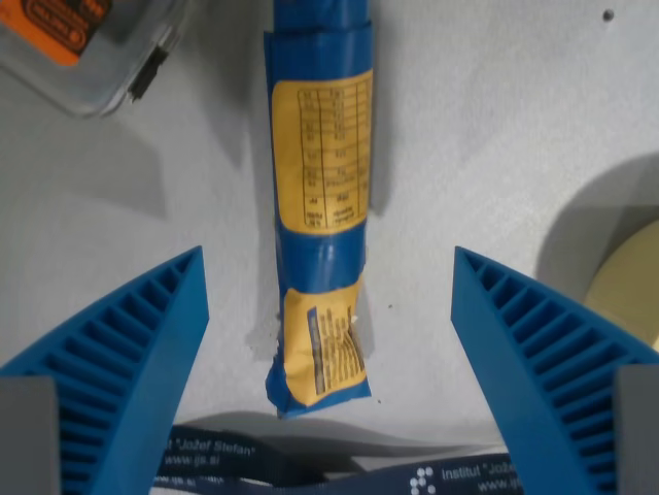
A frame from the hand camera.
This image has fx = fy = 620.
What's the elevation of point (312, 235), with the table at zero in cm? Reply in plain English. Its height is 3.5cm.
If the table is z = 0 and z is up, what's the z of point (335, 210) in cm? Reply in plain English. It's 3.6cm up.
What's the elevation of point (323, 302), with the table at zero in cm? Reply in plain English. It's 3.5cm up.
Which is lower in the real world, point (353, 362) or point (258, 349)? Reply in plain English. Point (258, 349) is lower.
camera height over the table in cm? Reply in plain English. It's 22.3cm up.
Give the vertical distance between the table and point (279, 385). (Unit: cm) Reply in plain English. Its height is 2.5cm.
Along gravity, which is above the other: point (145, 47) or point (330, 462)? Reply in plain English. Point (145, 47) is higher.
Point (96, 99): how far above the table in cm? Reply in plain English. Its height is 2.6cm.
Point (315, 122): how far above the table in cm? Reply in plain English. Its height is 3.6cm.
